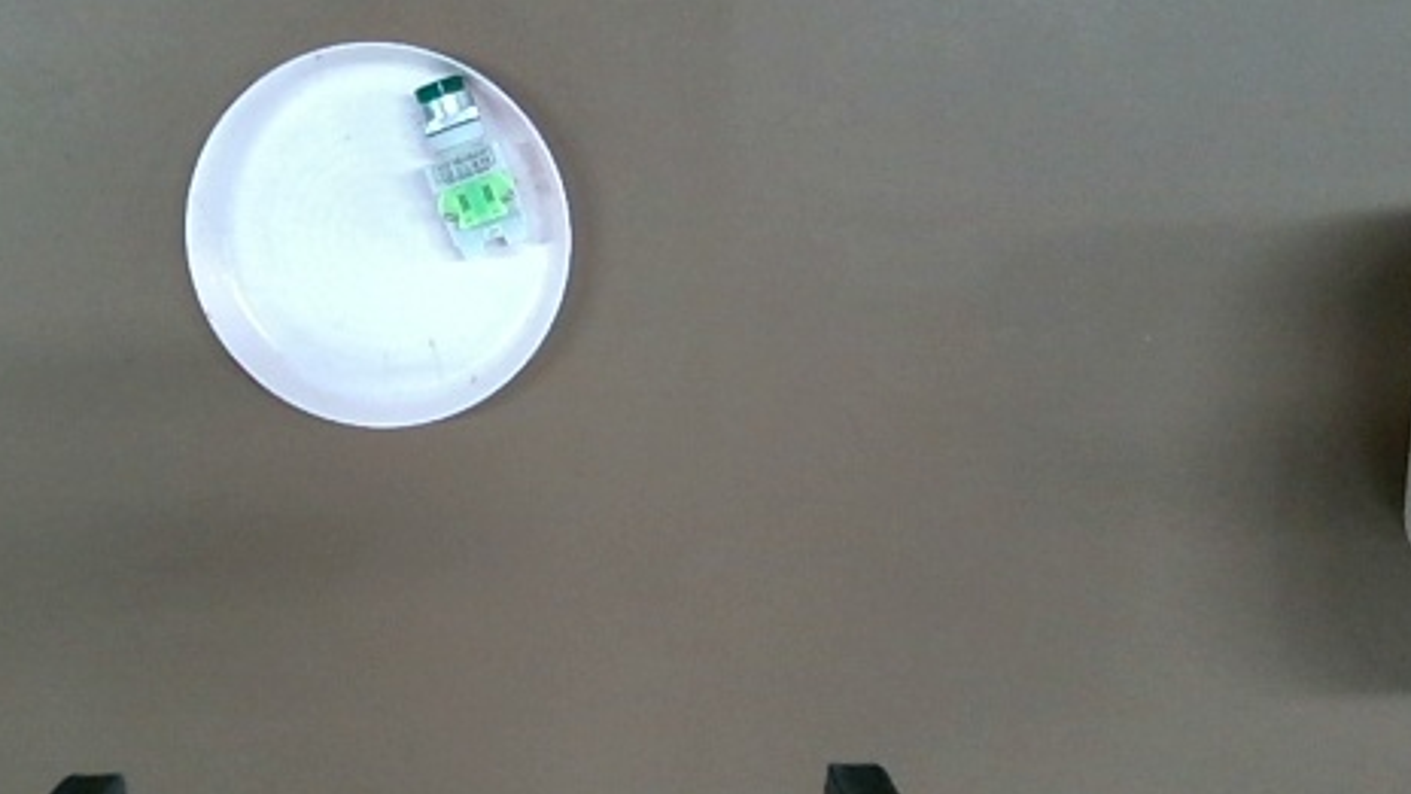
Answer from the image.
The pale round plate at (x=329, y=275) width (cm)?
18.6cm
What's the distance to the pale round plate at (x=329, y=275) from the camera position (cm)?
58.5cm
